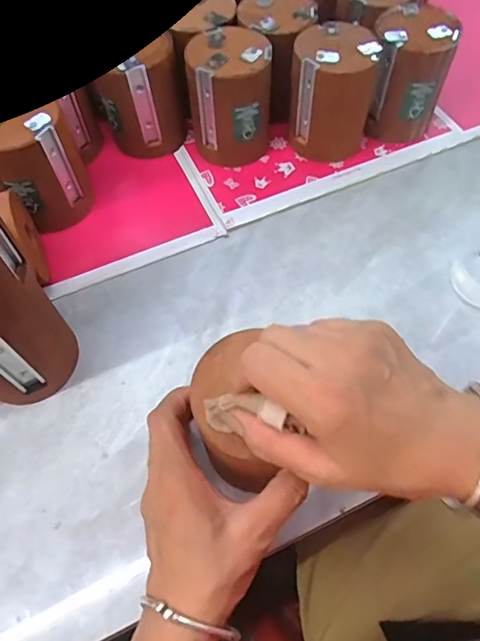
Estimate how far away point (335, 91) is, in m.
0.426
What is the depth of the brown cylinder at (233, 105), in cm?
46.1
